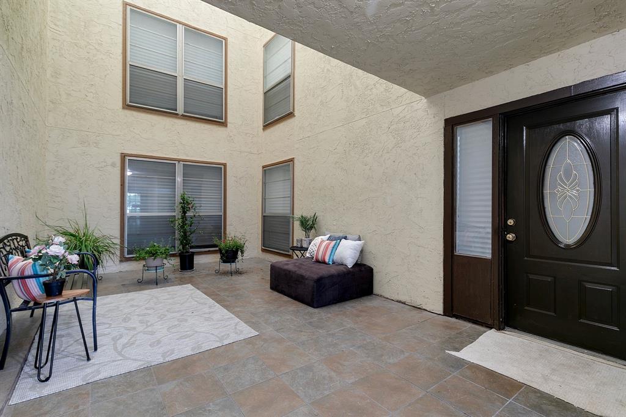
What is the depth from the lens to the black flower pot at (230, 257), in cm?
523.8
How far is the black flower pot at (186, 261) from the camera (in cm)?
556.6
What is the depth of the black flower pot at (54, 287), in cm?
209.6
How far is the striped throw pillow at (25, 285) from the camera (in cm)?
209.0
